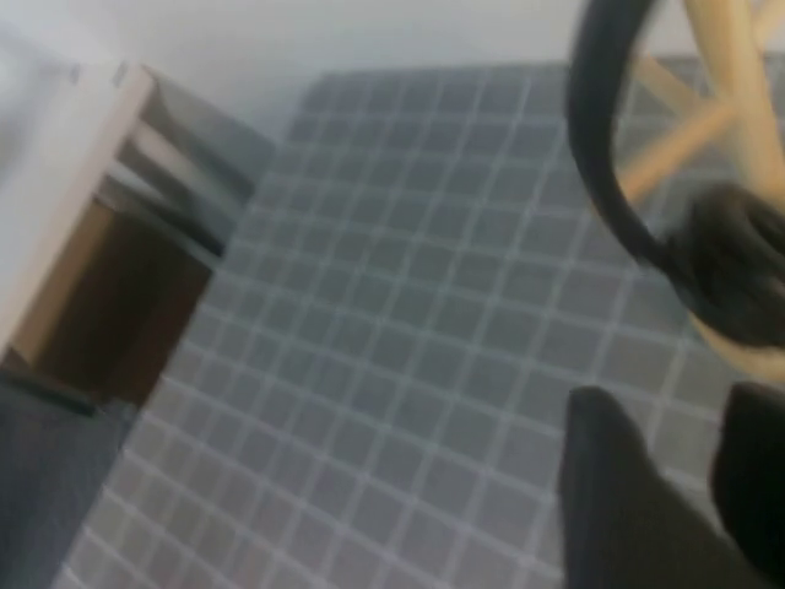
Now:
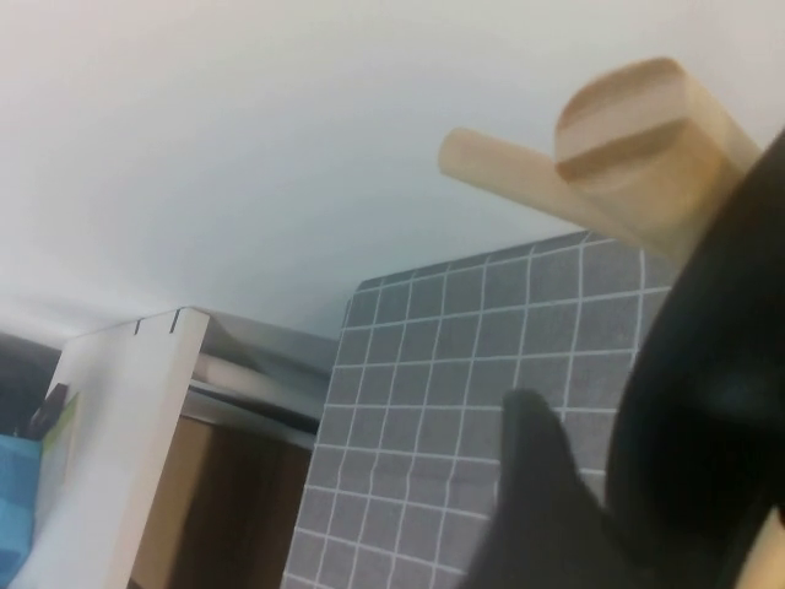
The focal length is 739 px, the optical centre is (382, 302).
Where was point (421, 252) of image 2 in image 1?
[390, 53]
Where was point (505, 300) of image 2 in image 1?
[451, 113]
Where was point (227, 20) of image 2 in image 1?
out of view
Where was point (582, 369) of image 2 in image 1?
[499, 176]
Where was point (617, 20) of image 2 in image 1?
out of view
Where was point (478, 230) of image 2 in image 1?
[448, 41]
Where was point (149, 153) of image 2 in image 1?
out of view
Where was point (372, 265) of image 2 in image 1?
[340, 57]
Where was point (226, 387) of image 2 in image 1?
[152, 157]
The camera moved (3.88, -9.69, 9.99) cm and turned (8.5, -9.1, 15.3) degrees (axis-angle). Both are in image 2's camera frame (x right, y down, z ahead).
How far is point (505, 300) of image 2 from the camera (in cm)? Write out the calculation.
Match in image 1: (451, 113)
Lens distortion: small
With the camera's turn undone = (451, 113) rotated by (-8.5, 9.1, -15.3) degrees = (529, 196)
Disparity in y = 196 - 300 = -104 px
Pixels from centre = 196 - 302 = -106 px
Depth = (focal length · move down - pixels from centre · move ahead) / disparity = (739 · (-9.69) - (-106) · 9.99) / (-104) = (-7160.91 - (-1058.94)) / (-104) = -6101.97 / (-104) = 58.7 cm
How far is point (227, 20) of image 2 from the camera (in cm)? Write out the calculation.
Match in image 1: out of view, so can't triangulate
Estimated depth ≈ 39.3 cm
